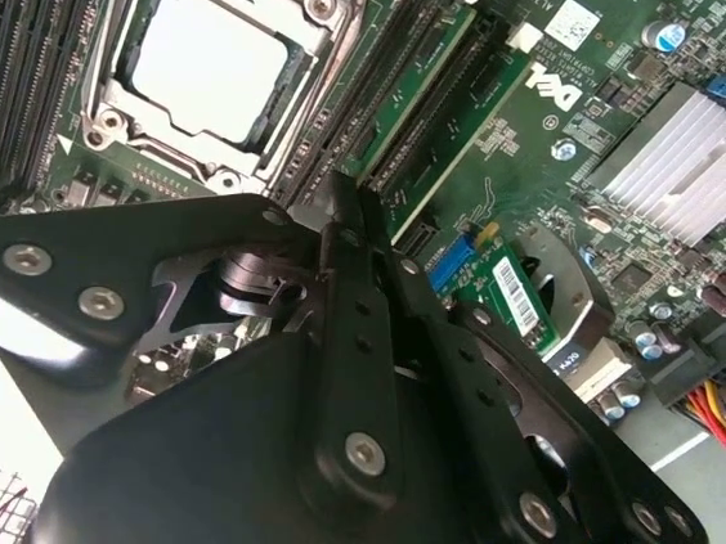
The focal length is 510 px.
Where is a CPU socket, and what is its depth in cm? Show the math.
Position in the image: (227, 39)
Endpoints: (102, 28), (330, 86)
Size in the image = √((330 − 102)² + (86 − 28)²) = 235 px
Real size ≈ 7.8 cm
Depth = focal length × real size / size in the image = 510 × 7.8 / 235 = 16.9 cm
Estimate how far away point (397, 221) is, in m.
0.17
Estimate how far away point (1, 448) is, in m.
0.07
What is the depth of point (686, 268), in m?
0.20
